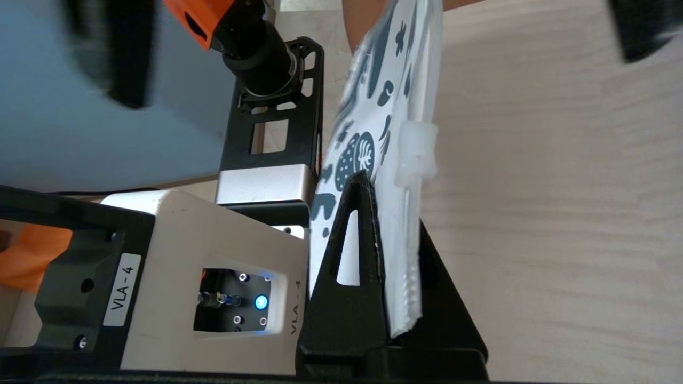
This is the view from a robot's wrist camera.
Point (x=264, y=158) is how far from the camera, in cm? Close to 51.1 cm.
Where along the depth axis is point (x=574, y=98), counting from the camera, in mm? It's 225 mm away.
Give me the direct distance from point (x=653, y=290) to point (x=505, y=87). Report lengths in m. Estimated: 0.151 m.
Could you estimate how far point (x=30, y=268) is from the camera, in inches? I'd say 65.4 in.
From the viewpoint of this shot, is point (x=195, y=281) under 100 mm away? No.
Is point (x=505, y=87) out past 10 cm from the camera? Yes.
